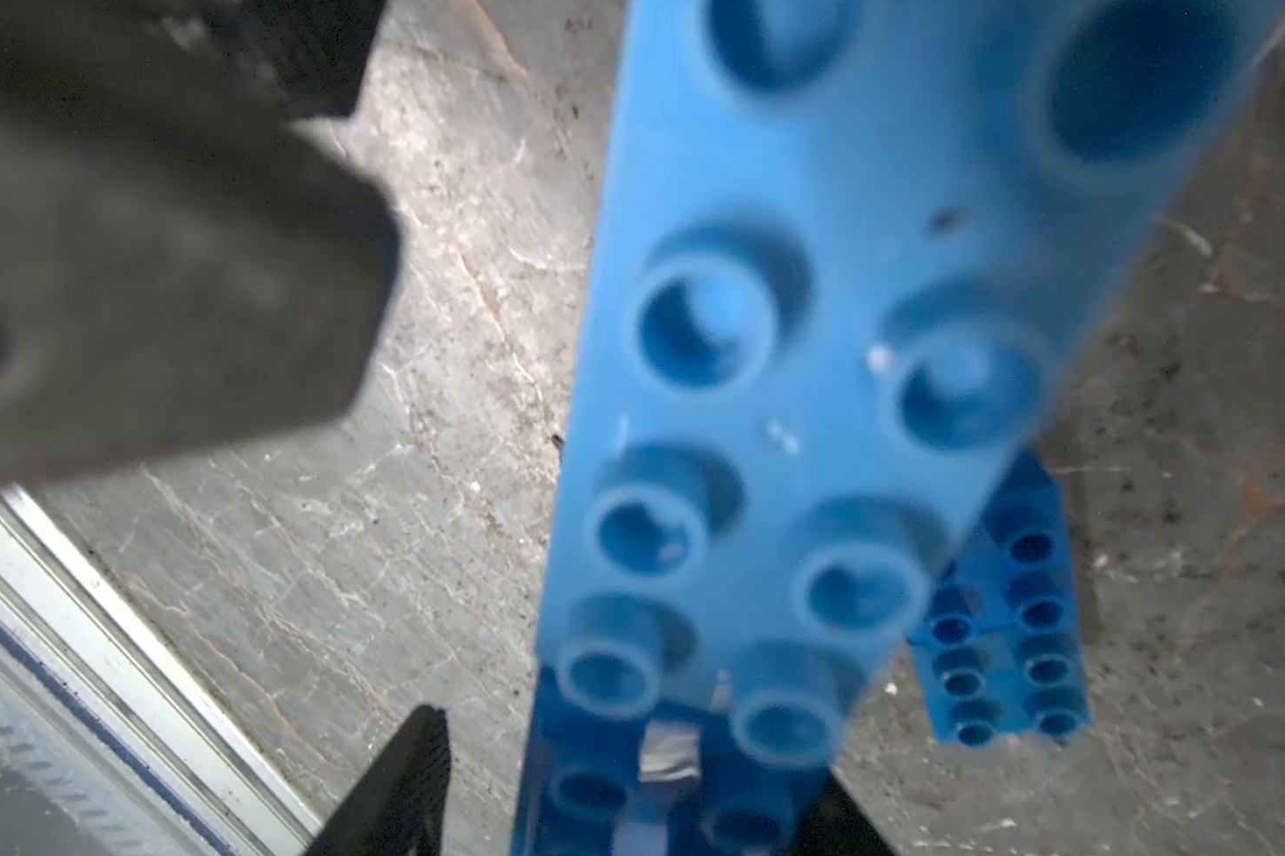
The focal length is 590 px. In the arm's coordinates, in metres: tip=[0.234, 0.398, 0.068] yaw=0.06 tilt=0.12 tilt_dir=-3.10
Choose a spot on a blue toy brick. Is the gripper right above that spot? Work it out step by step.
Blue toy brick: pixel (995, 641)
Spot straight below the gripper: (640, 508)
Error right in the image: about 0.077 m
Error up in the image: about -0.010 m
Image right, in the arm's axes = (cos(yaw), sin(yaw)) = (cos(0.06), sin(0.06)) = (0.998, 0.060)
Image up, in the arm's axes = (-sin(yaw), cos(yaw)) = (-0.060, 0.998)
Move = error right * image right + error up * image up = 0.077 * (0.998, 0.060) + (-0.010) * (-0.060, 0.998) = (0.077, -0.005) m
Target = tip + move = (0.234, 0.398) + (0.077, -0.005) = (0.311, 0.393) m
Distance to move = sqrt(0.077^2 + (-0.005)^2) = 0.077 m
Lined up (within 0.02 m)? 0.077 >= 0.02, so no
